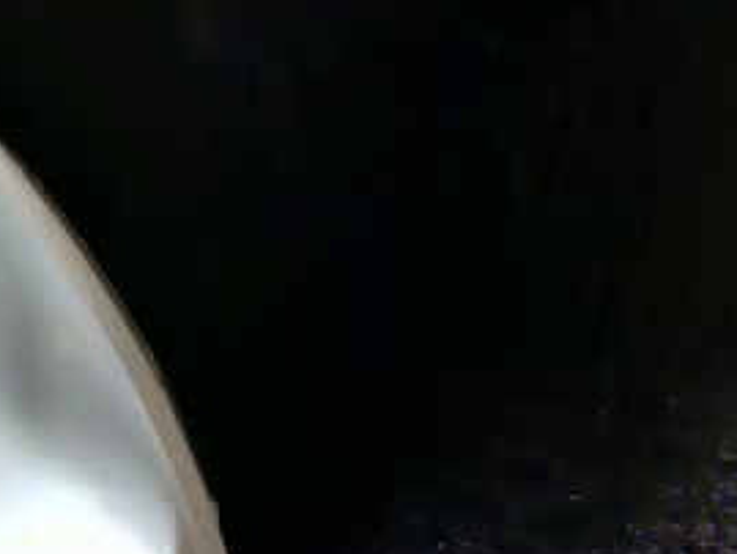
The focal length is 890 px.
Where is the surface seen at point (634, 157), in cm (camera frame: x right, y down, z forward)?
(2.3, -1.0, 8.4)

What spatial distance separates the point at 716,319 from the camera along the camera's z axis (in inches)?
3.40

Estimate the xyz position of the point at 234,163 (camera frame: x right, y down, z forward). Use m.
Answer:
(-0.013, -0.011, 0.086)

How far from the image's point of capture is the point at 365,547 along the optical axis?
9.5 cm

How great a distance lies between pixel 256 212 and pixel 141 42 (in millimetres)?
19

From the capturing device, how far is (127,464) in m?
0.093

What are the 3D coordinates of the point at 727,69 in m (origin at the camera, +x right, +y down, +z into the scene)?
(0.029, -0.017, 0.081)

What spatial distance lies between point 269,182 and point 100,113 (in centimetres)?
1.8

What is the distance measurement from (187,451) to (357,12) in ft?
0.151

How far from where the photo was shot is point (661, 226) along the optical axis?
0.278ft

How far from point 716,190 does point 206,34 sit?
0.154 ft

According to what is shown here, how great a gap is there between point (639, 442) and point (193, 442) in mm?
44

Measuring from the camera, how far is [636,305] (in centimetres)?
8.7

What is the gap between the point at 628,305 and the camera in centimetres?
8.7

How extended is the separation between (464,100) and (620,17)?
1.4 cm

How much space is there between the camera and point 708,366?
87mm

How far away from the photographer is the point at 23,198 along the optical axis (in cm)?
8.8

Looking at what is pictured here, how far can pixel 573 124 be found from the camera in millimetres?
83
